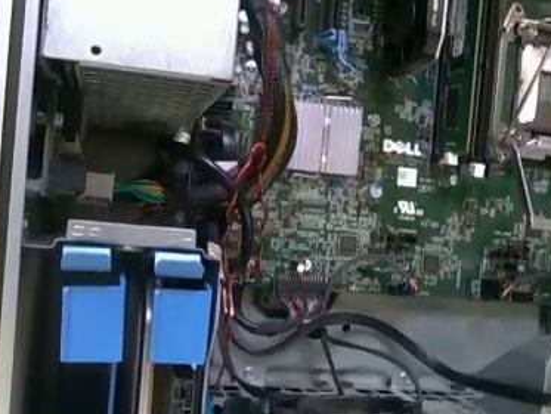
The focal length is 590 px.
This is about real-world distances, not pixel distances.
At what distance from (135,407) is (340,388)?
0.581 ft

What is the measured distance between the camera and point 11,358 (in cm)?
17.2

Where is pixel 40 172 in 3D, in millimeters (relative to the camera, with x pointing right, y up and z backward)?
(-82, 12, -199)

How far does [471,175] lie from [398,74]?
0.295 ft

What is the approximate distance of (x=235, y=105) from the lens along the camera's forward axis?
344 millimetres

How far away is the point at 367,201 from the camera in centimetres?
37.0

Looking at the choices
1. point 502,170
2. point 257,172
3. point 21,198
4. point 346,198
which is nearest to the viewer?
point 21,198

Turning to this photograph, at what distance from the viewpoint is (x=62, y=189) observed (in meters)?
0.203

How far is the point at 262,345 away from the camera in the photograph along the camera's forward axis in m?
0.358

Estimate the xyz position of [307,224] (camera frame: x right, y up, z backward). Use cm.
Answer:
(1.9, -1.1, -35.8)

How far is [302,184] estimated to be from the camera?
35.7cm

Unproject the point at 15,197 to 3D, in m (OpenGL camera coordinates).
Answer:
(-0.080, 0.003, -0.173)

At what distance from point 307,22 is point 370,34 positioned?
0.133 ft

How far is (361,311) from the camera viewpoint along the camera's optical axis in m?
0.380

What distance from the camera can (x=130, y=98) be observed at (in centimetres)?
23.0

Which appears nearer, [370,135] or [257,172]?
[257,172]

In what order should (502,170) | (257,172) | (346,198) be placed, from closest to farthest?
(257,172) → (346,198) → (502,170)

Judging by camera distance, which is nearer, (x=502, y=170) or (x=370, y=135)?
(x=370, y=135)

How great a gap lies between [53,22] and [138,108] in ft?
0.236

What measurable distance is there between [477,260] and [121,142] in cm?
24.1

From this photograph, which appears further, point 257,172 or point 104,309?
point 257,172

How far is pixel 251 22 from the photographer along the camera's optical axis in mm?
281

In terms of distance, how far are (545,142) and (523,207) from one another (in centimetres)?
4.4
